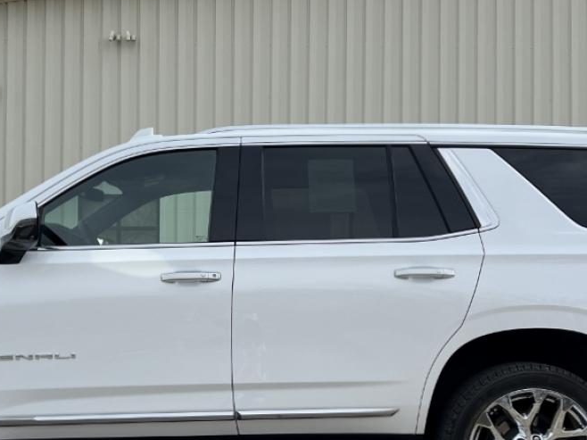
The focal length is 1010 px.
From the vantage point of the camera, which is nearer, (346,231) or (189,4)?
(346,231)

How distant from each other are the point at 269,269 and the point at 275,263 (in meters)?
0.04

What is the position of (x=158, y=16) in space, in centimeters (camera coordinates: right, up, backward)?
(-190, 285, -1421)

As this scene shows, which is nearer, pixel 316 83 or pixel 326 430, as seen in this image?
pixel 326 430

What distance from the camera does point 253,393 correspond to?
4.57m

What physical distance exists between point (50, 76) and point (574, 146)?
10292 millimetres

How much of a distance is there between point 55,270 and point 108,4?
33.6 ft

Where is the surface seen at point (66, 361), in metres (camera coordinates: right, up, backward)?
(-1.04, -0.64, -4.51)

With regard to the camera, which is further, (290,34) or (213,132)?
(290,34)

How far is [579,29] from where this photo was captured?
48.0 ft

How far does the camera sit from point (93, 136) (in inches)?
550

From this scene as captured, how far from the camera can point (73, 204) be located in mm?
4781

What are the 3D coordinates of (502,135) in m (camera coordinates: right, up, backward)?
(1.03, 0.41, -5.06)

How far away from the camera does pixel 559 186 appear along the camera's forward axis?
4948mm

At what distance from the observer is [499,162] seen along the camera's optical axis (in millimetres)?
4968

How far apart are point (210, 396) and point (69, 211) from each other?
112 cm

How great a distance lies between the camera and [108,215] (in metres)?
4.81

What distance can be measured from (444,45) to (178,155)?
10.1 m

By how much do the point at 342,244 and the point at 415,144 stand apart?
0.67 m

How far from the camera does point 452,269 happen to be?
470 cm

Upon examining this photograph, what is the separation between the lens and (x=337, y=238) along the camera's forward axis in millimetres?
4768
